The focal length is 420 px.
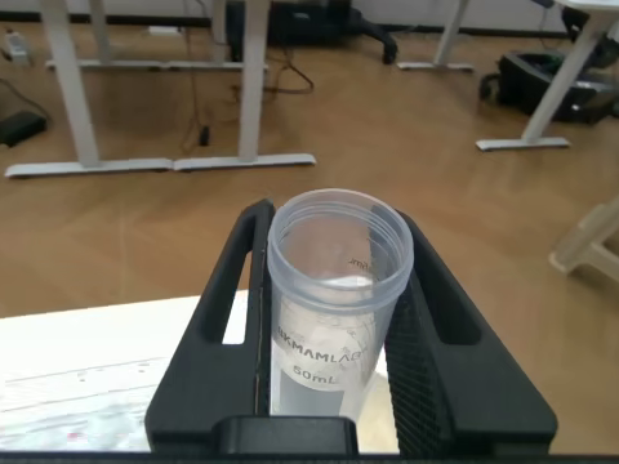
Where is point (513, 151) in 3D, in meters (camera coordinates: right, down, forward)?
(1.046, -0.413, 2.193)

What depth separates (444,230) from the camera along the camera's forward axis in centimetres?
164.9

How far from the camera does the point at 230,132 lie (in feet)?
6.319

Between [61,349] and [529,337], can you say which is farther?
[529,337]

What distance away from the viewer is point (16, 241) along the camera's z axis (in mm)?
1281

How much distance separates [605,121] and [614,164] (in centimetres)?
54.3

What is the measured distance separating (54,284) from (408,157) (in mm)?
1536

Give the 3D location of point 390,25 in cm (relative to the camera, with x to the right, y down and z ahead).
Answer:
(62.5, -161.4, 330.0)

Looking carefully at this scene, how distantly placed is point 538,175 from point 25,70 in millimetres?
2618

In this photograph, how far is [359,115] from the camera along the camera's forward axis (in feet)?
7.283

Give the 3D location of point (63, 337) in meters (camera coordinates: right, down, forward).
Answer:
(-0.205, 0.088, 0.338)

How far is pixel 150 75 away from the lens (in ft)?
7.257

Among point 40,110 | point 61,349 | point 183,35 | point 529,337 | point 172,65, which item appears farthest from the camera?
point 183,35

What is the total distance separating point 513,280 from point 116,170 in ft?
5.020

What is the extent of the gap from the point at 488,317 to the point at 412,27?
2.770 m

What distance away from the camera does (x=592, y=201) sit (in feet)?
6.408

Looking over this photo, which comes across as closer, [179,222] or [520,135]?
[179,222]

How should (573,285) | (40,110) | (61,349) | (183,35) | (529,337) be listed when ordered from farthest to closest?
(183,35)
(40,110)
(573,285)
(529,337)
(61,349)

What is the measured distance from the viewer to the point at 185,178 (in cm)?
163.4

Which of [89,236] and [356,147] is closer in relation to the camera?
[89,236]

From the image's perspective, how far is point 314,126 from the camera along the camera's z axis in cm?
206.5

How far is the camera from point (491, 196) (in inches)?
73.28

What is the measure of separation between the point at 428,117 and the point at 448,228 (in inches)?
35.77
